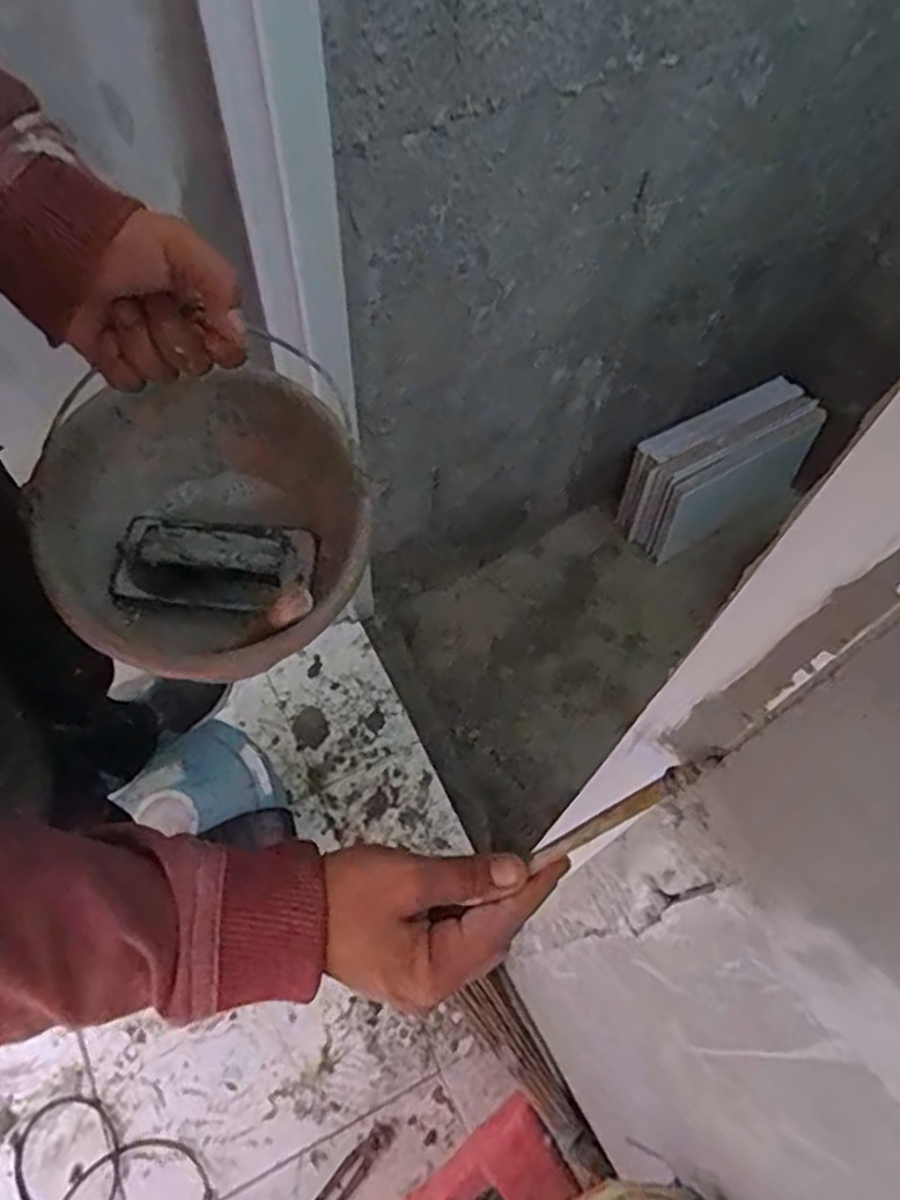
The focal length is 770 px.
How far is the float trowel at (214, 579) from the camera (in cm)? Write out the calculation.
Edges: (116, 559), (313, 585)
Physical size ≈ 15.8 cm
Size in pixels = sqrt((313 - 116)^2 + (585 - 559)^2) = 199 px
Depth = focal length * physical size / size in pixels = 770 * 15.8 / 199 = 61.1 cm
